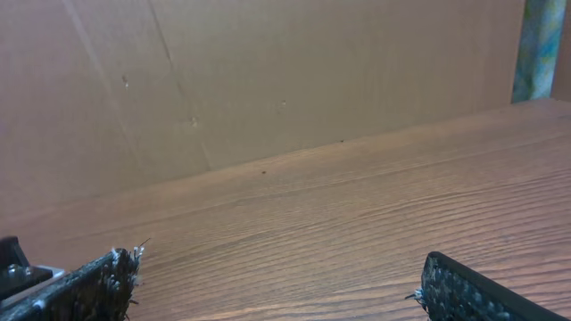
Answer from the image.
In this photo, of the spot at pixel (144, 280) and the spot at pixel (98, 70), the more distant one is the spot at pixel (98, 70).
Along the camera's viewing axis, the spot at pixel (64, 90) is 564 mm out.
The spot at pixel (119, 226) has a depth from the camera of 516 mm.
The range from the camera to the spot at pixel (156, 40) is 533 mm.
